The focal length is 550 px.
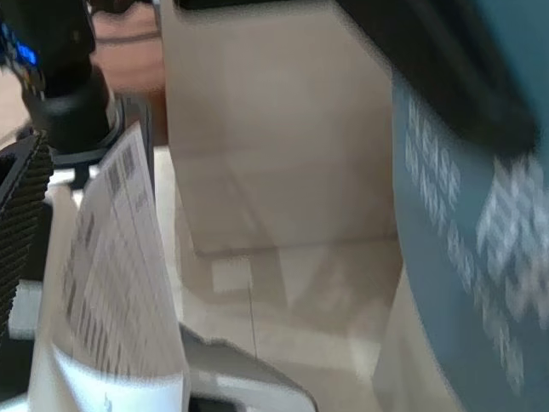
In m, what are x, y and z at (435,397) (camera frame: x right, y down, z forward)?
(0.194, 0.236, 0.712)

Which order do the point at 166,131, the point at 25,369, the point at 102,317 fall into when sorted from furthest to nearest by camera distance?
the point at 166,131 → the point at 102,317 → the point at 25,369

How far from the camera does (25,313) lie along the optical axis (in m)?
0.206

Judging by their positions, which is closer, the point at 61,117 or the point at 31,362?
the point at 31,362

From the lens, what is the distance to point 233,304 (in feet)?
3.598

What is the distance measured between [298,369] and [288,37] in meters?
0.577

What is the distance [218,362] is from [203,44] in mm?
456

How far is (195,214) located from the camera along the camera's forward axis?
1.042m

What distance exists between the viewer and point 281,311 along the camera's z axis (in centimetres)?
107.2

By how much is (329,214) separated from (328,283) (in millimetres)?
135

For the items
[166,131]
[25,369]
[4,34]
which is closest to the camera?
[25,369]

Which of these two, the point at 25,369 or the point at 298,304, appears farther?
the point at 298,304

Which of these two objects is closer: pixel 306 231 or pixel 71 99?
pixel 71 99

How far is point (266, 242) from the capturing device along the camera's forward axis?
1132 millimetres

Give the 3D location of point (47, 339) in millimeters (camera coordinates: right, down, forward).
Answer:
(-89, 52, 206)

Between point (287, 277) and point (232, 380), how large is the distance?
1.174 ft

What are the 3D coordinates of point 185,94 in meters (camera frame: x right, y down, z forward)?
(-0.139, -0.170, 0.825)

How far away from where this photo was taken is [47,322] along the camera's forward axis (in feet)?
0.684

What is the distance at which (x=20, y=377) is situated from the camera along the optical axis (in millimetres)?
197

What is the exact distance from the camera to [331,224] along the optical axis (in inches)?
43.61

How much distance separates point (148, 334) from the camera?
1.236 ft

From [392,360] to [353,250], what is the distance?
334 millimetres

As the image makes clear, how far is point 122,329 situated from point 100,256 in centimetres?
5.9
